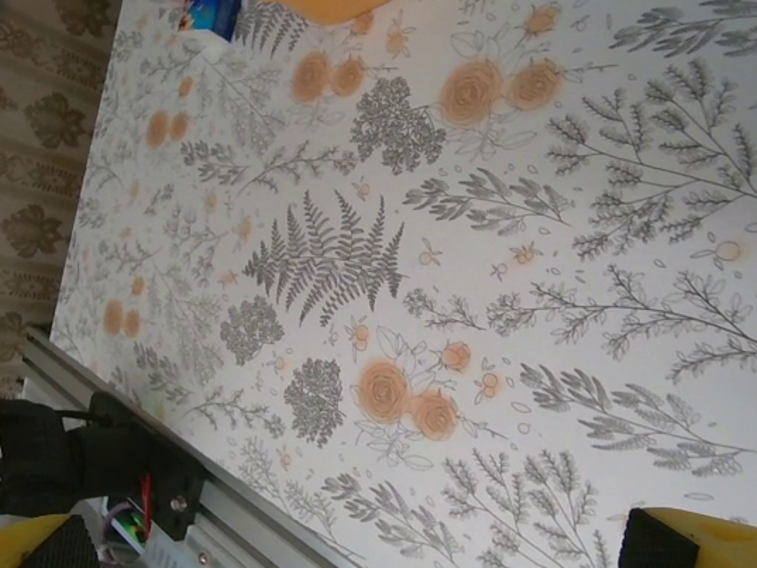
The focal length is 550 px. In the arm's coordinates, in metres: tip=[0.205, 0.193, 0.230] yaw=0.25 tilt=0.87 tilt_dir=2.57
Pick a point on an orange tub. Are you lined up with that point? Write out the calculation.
Orange tub: pixel (334, 10)
Spot straight below the gripper: (642, 455)
Error right in the image ~ -0.161 m
Error up in the image ~ 0.301 m
Image right, in the arm's axes = (cos(yaw), sin(yaw)) = (cos(0.25), sin(0.25)) = (0.969, 0.247)
Image up, in the arm's axes = (-sin(yaw), cos(yaw)) = (-0.247, 0.969)
Move = error right * image right + error up * image up = -0.161 * (0.969, 0.247) + 0.301 * (-0.247, 0.969) = (-0.230, 0.252) m
Target = tip + move = (0.205, 0.193) + (-0.230, 0.252) = (-0.025, 0.445) m
Distance to move = sqrt((-0.230)**2 + 0.252**2) = 0.341 m
Lined up (within 0.02 m)? 0.341 >= 0.02, so no
